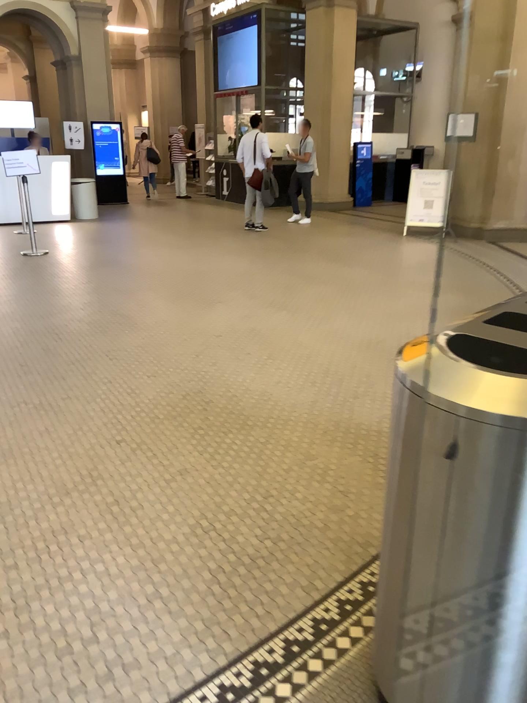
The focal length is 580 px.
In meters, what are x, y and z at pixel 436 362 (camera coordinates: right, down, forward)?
(0.33, 0.02, 1.12)

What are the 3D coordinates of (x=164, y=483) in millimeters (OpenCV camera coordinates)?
(-448, 600, 2615)

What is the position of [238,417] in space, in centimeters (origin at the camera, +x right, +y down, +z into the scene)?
(-14, 38, 324)

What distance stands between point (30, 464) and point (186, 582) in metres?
1.15

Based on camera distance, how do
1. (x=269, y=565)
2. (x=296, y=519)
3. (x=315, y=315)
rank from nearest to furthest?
(x=269, y=565) < (x=296, y=519) < (x=315, y=315)

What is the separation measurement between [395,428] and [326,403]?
6.88 ft

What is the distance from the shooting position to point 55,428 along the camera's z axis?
10.2 ft

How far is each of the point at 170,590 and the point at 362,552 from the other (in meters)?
0.72

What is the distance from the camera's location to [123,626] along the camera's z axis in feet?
6.06

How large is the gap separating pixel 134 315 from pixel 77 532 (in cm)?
289

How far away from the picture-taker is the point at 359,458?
2.82m

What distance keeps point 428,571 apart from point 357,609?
732 millimetres

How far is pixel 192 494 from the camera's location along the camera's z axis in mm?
2539

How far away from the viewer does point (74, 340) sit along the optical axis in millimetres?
4418

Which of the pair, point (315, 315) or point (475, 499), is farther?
point (315, 315)

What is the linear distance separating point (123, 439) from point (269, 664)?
61.0 inches

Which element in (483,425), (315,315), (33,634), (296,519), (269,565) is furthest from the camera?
(315,315)

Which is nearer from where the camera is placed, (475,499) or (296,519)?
(475,499)

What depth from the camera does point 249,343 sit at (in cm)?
438

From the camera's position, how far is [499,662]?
4.12 feet

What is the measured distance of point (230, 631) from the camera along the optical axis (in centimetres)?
183

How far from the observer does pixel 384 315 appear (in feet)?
16.4

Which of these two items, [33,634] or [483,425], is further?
[33,634]
